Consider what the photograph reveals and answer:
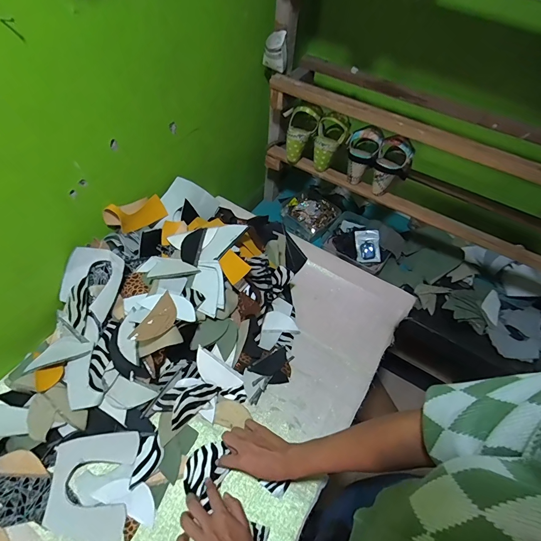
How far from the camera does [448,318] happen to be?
3.085 ft

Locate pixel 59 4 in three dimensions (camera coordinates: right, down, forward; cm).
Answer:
(-26.5, -33.5, 41.8)

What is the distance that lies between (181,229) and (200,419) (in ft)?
1.282

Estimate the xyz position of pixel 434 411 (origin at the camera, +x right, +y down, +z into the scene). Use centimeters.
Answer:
(17.1, 14.6, 34.6)

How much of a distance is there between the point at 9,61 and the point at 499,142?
0.941m

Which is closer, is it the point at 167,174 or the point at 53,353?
the point at 53,353

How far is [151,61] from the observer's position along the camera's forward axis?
0.587 metres

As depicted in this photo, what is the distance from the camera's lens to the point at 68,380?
0.598 m

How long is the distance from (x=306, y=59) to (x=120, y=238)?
68.7 cm

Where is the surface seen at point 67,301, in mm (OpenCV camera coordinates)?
(-402, 61, 658)

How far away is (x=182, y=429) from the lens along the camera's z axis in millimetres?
603

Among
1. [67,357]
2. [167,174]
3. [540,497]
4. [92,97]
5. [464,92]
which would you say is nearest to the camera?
[540,497]

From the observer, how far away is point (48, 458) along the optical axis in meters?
0.558

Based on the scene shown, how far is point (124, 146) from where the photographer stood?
24.45 inches

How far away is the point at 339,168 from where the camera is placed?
0.967 m

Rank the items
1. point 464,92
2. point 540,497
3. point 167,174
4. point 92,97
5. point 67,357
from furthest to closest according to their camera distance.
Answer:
point 464,92 → point 167,174 → point 67,357 → point 92,97 → point 540,497

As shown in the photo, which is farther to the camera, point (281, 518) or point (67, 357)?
point (67, 357)

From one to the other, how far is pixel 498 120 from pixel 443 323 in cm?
51.9

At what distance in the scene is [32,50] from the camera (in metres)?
0.421

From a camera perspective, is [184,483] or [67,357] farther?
[67,357]

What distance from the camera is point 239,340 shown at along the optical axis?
679mm

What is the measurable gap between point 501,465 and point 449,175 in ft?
3.117

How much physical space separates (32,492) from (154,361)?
26.4cm
